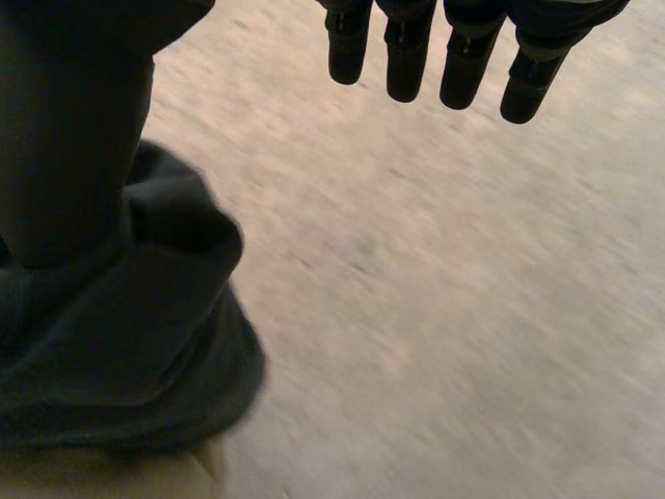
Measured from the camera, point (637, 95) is 24in away.
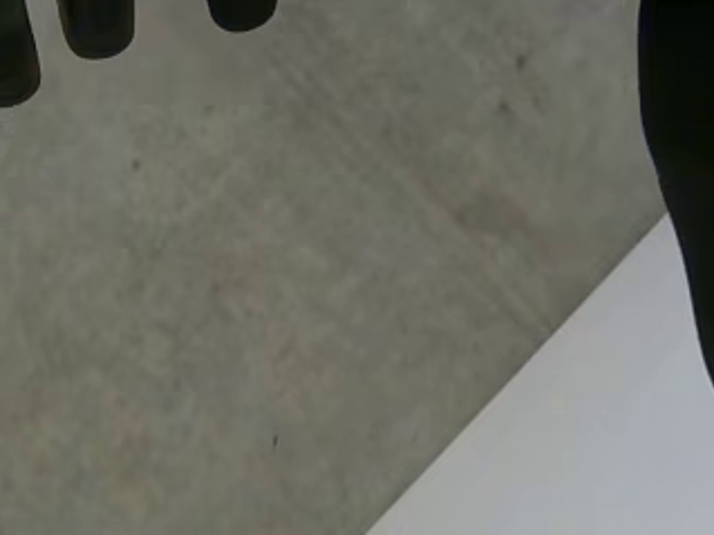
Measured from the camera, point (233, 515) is 25in away.
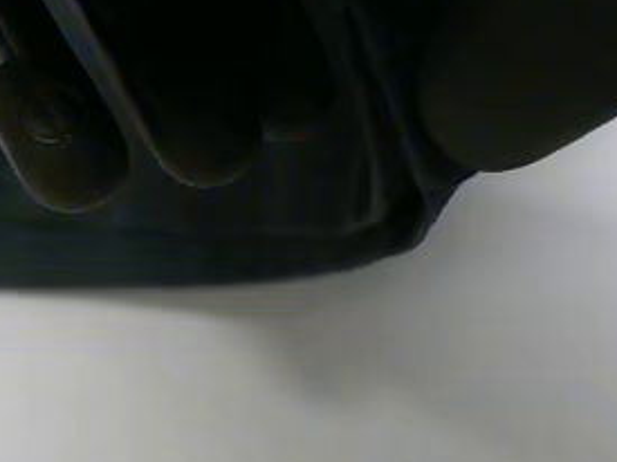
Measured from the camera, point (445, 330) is 10in away.
